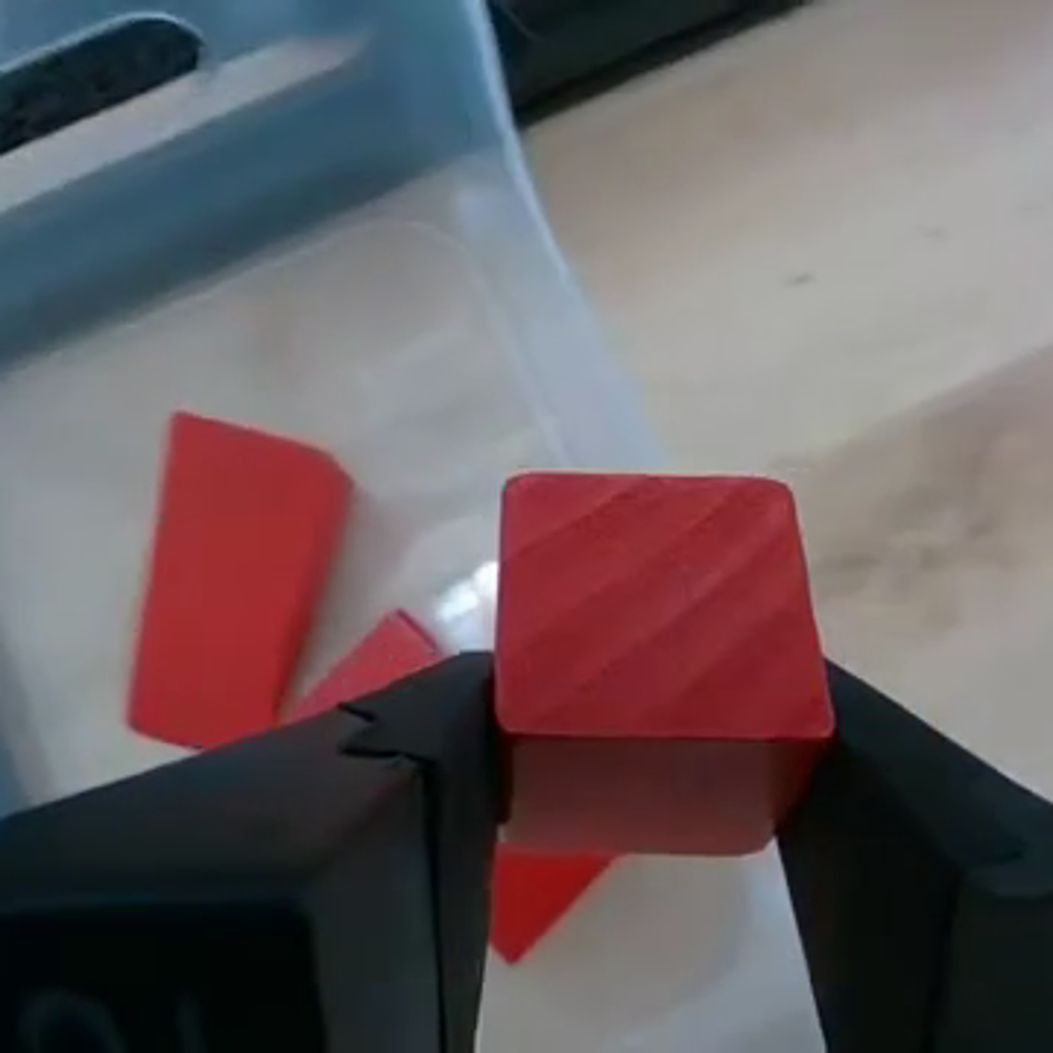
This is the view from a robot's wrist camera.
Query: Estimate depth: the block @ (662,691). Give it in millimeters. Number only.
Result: 86
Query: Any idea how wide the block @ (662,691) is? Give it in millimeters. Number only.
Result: 30
